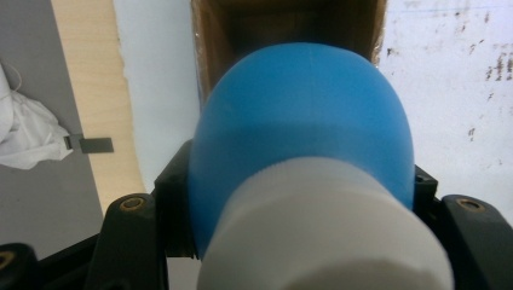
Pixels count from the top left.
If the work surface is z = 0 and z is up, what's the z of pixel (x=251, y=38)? Roughly 16 mm.
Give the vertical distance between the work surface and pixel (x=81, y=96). Roughly 0 mm.
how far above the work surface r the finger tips Roughly 216 mm.
